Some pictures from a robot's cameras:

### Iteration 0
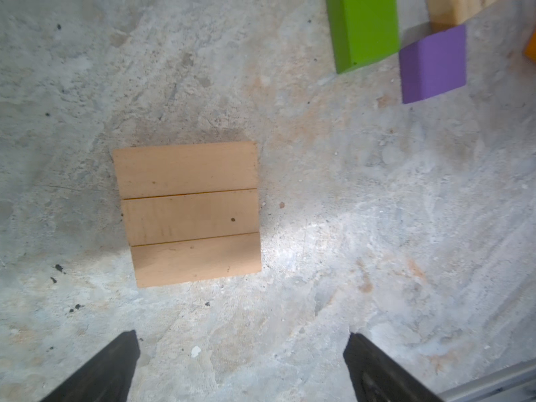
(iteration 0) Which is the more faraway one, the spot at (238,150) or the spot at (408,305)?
the spot at (408,305)

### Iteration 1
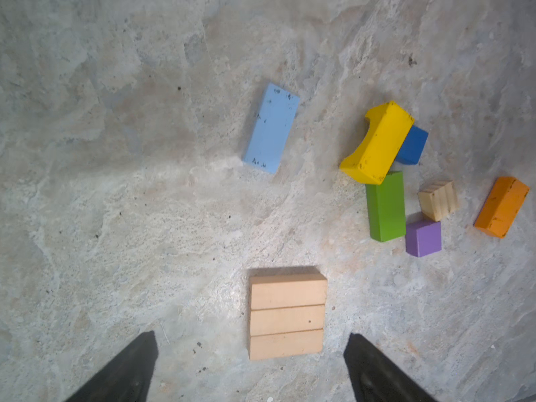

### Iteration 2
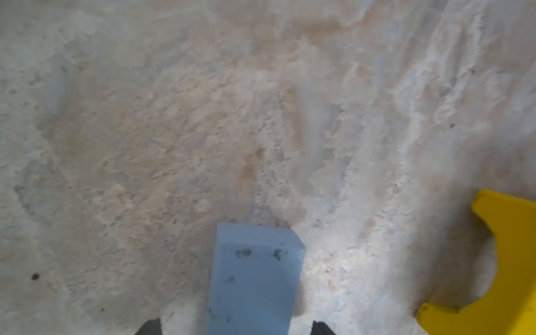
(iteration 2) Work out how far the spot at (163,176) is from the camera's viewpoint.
0.084 metres
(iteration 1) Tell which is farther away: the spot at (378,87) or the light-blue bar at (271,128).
the spot at (378,87)
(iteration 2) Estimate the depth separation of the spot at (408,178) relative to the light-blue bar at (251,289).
0.023 metres
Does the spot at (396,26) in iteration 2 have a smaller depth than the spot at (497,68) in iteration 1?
yes
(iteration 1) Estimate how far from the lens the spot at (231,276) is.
0.207 metres
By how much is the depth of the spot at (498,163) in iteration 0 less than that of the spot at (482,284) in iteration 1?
0.102 metres
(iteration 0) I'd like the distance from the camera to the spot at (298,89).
0.140 metres
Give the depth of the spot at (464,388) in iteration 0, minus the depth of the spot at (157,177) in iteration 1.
0.055 metres
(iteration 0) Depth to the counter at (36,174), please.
0.110 metres
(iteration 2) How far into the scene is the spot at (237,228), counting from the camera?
0.087 metres
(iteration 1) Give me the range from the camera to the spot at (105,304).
0.181 metres
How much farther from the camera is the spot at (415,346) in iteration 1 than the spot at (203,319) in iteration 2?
0.181 metres
